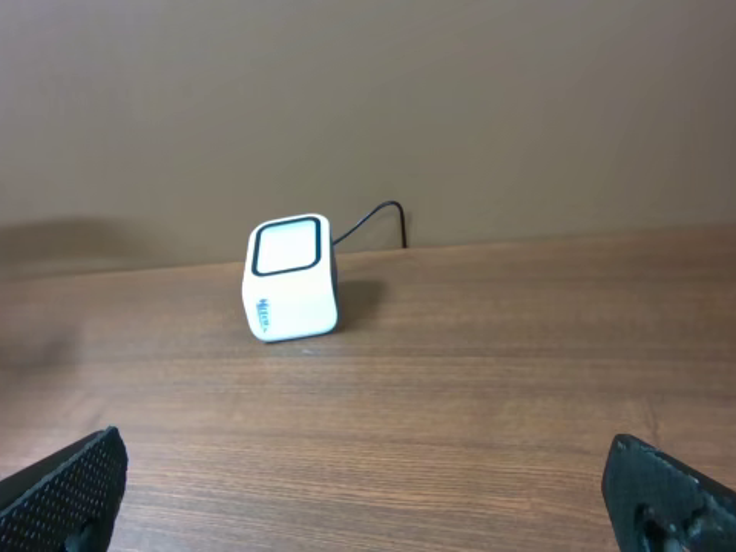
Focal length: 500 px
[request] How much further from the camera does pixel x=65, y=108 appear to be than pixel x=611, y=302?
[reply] ~20.4cm
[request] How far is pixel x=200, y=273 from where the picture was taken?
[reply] ~70.0cm
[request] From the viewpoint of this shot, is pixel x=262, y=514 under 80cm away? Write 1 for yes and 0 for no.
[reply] 1
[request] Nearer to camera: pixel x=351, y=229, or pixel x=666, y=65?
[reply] pixel x=666, y=65
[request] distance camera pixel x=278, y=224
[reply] ~54.1cm
